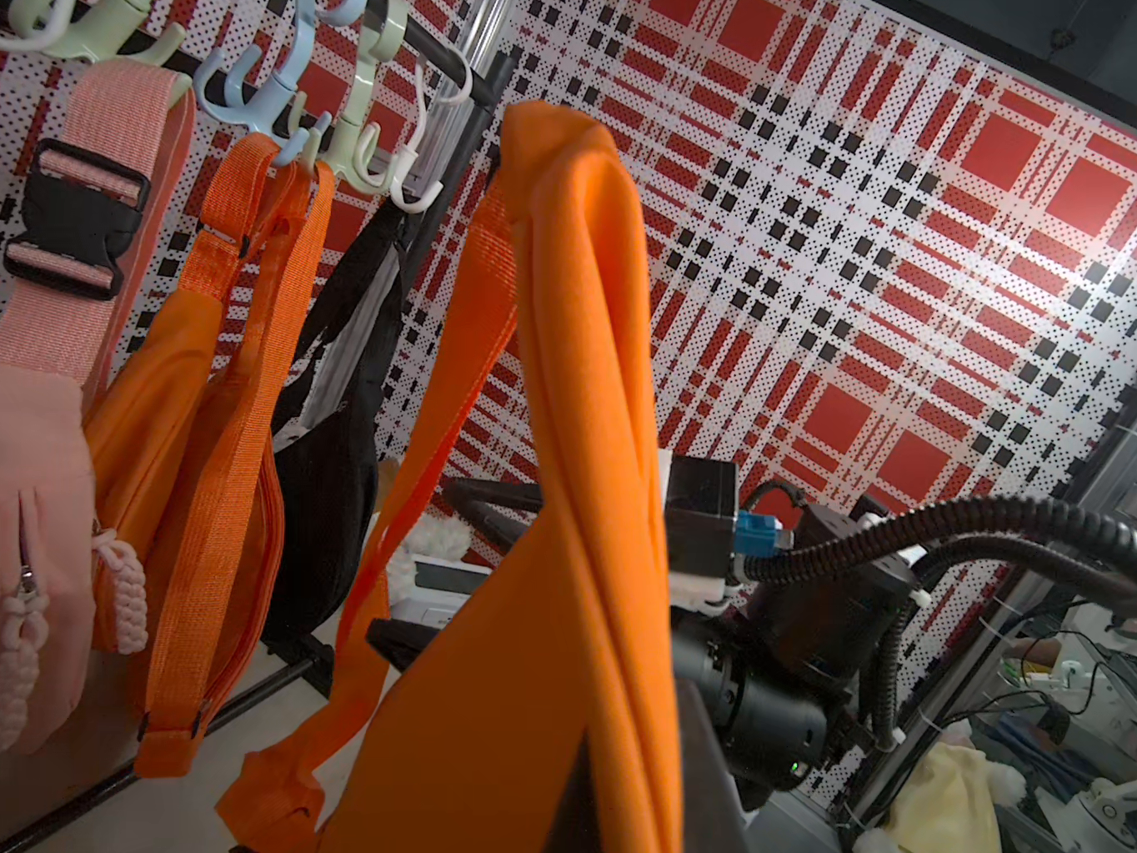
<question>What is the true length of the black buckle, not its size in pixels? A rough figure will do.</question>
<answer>0.07 m</answer>
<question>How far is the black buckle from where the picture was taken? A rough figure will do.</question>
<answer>0.28 m</answer>
